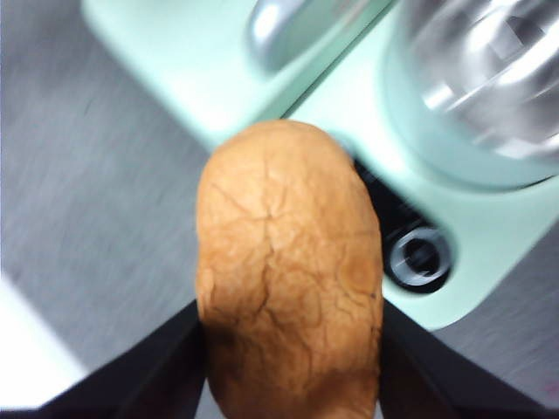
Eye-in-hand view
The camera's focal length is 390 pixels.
> Find the distance between the surface at (x=309, y=213) and the surface at (x=407, y=85).
roughly 139 millimetres
> Work out how far the surface at (x=407, y=85) is from the camera's viewpoint.
roughly 203 millimetres
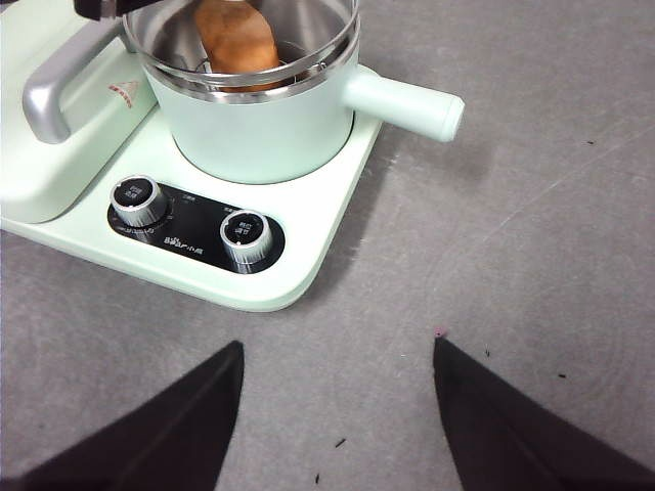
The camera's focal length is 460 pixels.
> Find the distance between the surface at (x=224, y=256) and the surface at (x=604, y=139).
roughly 383 millimetres
> Work out how far the surface at (x=429, y=250) is from the camera's viewpoint.
roughly 390 millimetres
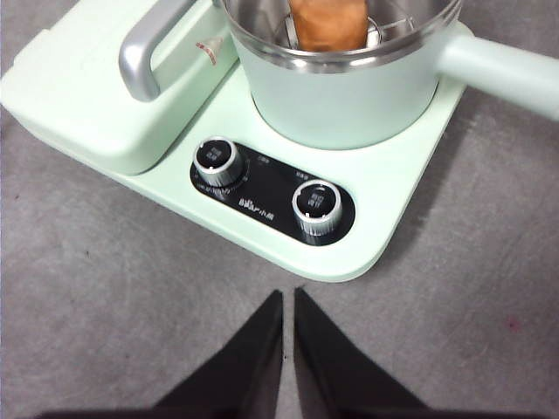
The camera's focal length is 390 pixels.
> Find the distance between the surface at (x=474, y=94) and the surface at (x=447, y=145).
roughly 63 millimetres
> Work out how far the surface at (x=315, y=244) is from the camera's viewpoint.
roughly 266 millimetres
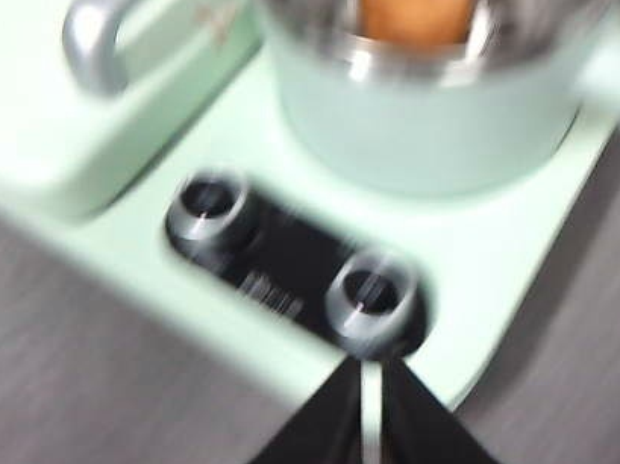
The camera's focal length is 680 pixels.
> Find the distance between the surface at (x=599, y=137) and the surface at (x=90, y=319).
roughly 273 millimetres
> Work out how far the surface at (x=616, y=275) is from the camera's viewpoint.
roughly 340 millimetres
